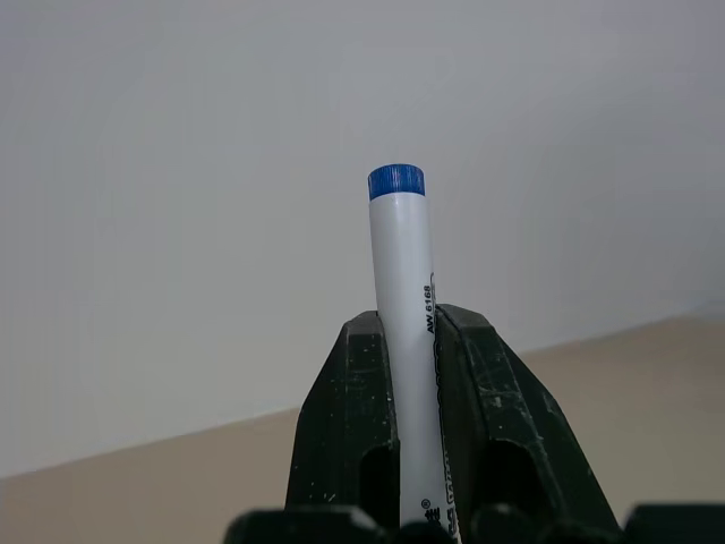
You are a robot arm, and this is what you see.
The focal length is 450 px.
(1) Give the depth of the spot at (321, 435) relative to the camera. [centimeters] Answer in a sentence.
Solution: It's 6.2 cm away.
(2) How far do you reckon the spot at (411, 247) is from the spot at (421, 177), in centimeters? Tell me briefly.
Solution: Approximately 1.8 cm.
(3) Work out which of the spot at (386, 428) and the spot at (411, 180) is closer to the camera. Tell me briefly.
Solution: The spot at (386, 428).
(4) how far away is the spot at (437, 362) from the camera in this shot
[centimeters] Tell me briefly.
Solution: 8.9 cm.
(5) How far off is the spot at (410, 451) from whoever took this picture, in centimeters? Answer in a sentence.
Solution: It's 8.4 cm away.
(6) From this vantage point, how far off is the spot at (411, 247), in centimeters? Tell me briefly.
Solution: Depth: 9.5 cm.
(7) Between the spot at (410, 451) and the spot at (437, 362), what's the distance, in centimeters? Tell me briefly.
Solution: Roughly 1.8 cm.
